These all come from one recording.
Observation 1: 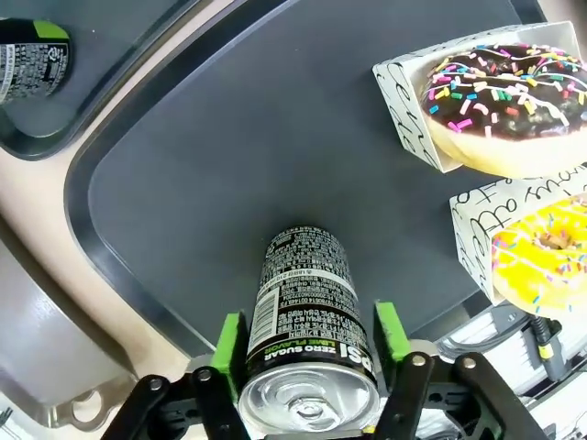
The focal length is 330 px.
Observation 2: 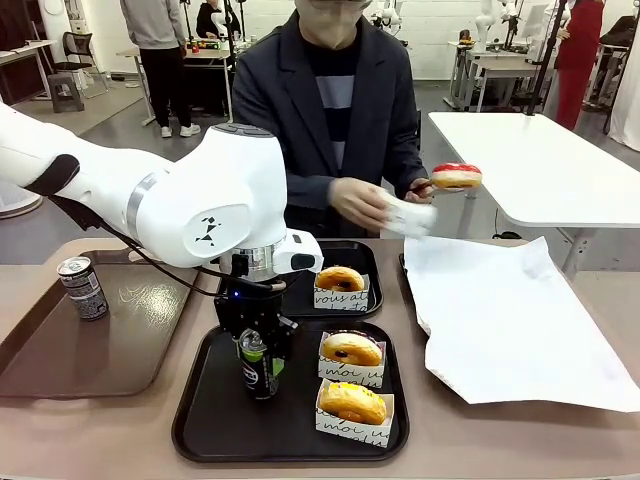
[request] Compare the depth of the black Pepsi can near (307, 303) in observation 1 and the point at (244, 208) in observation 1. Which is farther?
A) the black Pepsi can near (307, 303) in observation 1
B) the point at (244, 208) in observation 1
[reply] B
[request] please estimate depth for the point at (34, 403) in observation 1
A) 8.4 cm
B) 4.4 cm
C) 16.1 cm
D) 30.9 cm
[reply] D
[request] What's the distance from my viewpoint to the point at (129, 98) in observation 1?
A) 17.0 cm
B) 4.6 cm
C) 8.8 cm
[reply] A
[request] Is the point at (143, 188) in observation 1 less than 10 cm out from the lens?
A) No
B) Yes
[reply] A
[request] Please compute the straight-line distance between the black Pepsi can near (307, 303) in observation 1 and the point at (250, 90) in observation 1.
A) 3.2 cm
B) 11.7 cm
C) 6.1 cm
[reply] B
